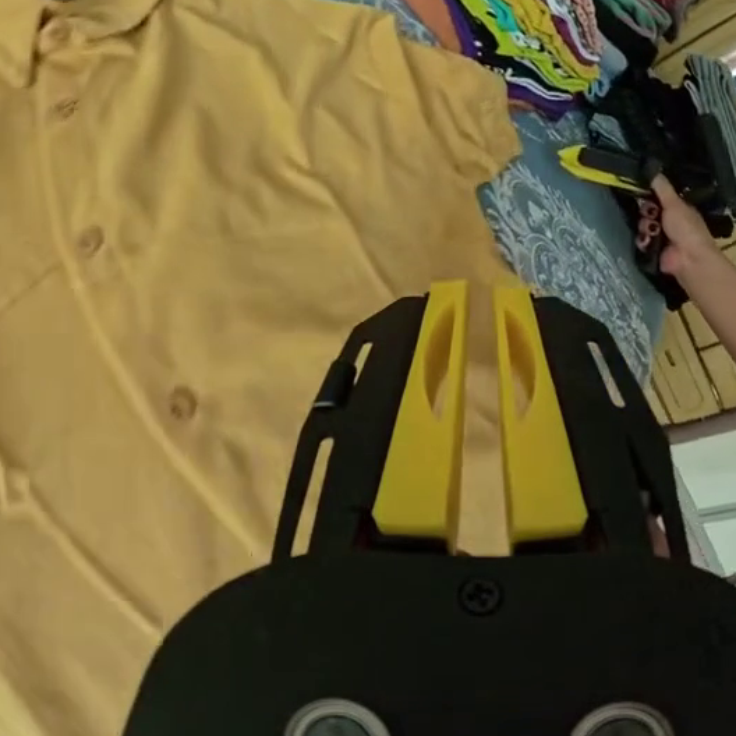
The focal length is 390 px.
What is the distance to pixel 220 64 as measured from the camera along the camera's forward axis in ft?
1.111

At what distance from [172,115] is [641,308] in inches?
37.86

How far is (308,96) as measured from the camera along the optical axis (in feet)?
1.286

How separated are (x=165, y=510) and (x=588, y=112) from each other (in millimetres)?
1515

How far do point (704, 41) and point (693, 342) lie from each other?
1577 mm

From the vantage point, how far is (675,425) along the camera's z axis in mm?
1876

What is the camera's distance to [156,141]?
296 millimetres

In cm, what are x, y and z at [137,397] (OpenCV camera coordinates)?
(-16.4, 2.6, 25.9)

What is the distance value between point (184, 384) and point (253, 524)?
0.359 ft

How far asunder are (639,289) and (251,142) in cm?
91.7

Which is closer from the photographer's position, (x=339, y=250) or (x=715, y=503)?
(x=339, y=250)

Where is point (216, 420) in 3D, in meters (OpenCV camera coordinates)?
(-0.112, 0.040, 0.285)

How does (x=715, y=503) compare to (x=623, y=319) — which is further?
(x=715, y=503)

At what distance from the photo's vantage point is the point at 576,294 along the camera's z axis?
0.599m

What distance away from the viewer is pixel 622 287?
0.735 m

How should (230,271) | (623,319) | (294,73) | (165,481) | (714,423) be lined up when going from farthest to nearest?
(714,423)
(623,319)
(294,73)
(230,271)
(165,481)

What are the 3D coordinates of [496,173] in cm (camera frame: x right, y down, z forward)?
(20.5, -32.3, 57.0)

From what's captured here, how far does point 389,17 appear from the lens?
47.6cm

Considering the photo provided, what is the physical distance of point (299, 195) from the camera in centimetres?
36.1

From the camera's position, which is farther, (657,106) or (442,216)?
(657,106)

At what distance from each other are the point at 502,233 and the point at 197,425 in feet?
1.568

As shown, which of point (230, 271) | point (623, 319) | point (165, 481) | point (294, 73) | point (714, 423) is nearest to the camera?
point (165, 481)

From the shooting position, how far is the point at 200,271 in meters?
0.301
